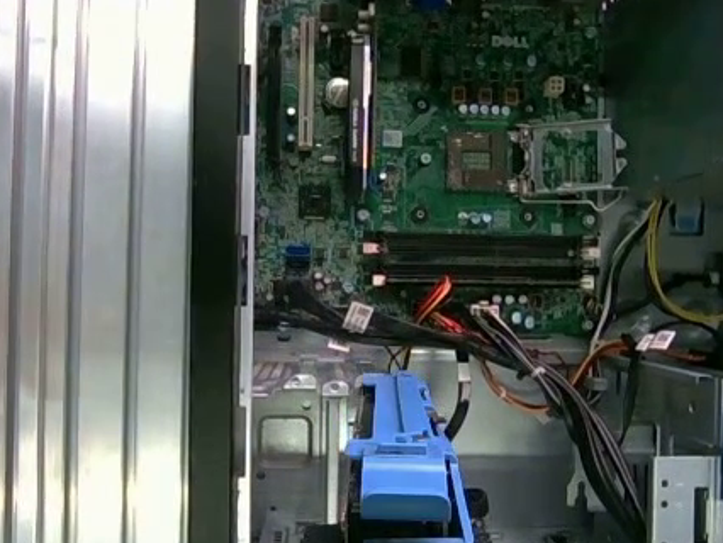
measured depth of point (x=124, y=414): 18 in
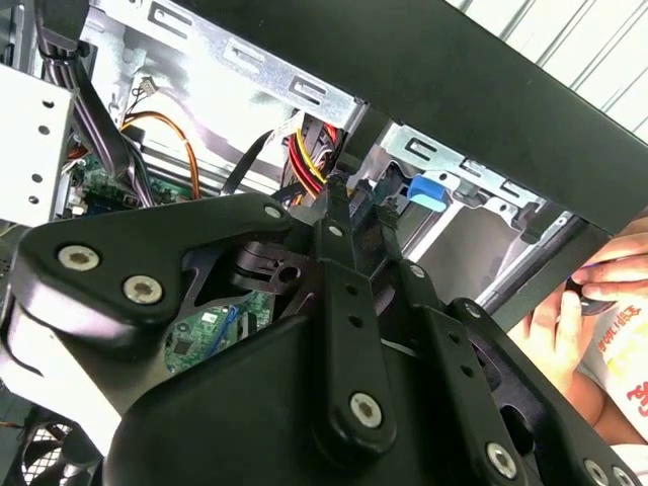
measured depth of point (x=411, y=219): 7 in
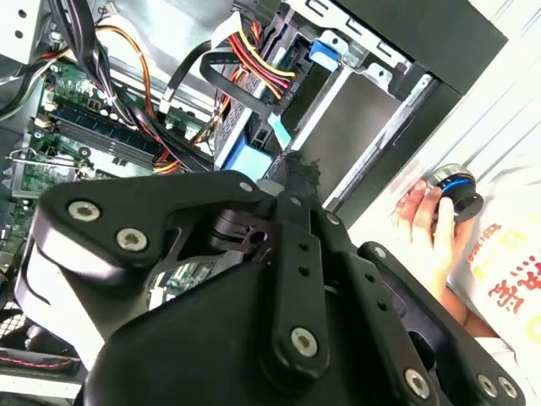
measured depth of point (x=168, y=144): 11 in
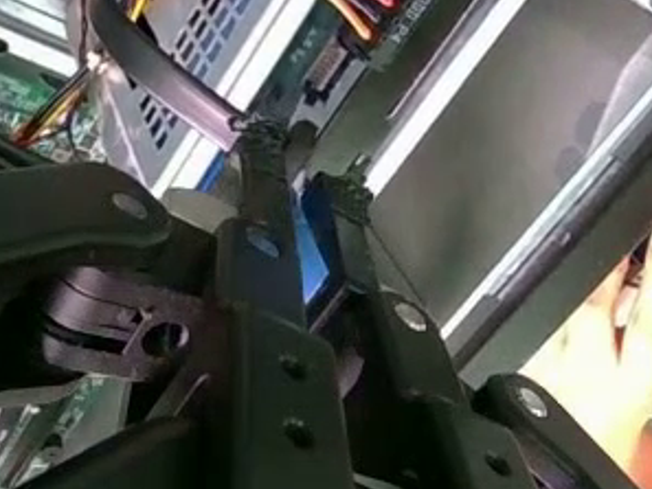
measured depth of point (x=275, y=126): 6 in
